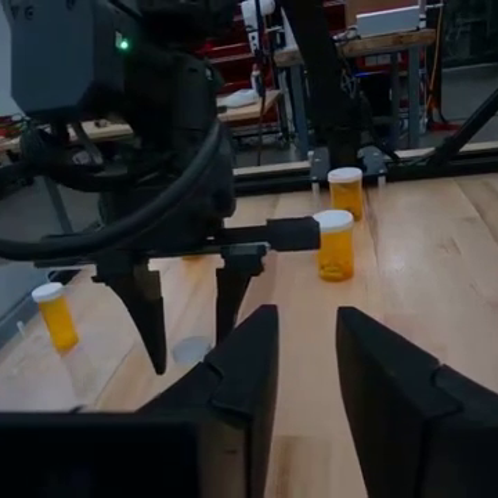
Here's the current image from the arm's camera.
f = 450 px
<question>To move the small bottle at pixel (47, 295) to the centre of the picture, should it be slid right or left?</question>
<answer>right</answer>
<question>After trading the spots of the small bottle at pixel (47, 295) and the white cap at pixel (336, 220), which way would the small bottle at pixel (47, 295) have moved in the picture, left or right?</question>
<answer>right</answer>
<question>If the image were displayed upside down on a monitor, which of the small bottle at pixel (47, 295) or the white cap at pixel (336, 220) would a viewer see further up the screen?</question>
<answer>the small bottle</answer>
